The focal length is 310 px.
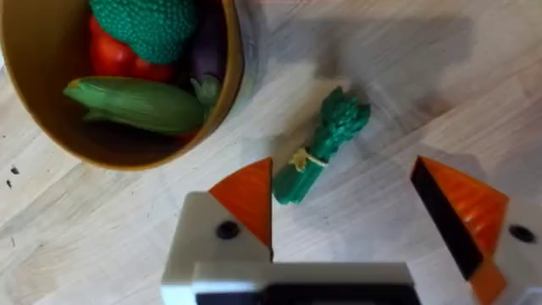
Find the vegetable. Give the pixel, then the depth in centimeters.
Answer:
(320, 146), 22.4 centimeters

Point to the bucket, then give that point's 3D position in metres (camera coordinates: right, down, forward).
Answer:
(222,101), at (-0.023, -0.027, 0.156)

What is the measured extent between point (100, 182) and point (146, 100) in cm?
15.6

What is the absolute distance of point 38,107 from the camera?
18.4cm

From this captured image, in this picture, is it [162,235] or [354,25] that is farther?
[162,235]

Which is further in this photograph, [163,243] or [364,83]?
[163,243]

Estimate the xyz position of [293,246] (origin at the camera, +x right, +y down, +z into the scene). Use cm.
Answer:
(2.2, 8.0, 27.2)

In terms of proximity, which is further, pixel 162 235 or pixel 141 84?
pixel 162 235

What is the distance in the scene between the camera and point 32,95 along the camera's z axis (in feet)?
0.604

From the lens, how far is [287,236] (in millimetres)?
271

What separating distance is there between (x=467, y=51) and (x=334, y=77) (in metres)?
0.090

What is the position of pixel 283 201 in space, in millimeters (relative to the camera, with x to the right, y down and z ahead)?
(11, 35, 238)

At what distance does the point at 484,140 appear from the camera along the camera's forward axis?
0.725 ft

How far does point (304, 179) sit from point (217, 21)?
124 millimetres

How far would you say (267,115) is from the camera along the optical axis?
0.827 ft

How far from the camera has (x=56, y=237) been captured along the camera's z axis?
33.2 cm

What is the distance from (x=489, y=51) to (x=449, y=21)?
0.111 feet

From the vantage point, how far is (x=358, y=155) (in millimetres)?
243

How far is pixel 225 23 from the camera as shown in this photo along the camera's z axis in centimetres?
18.8
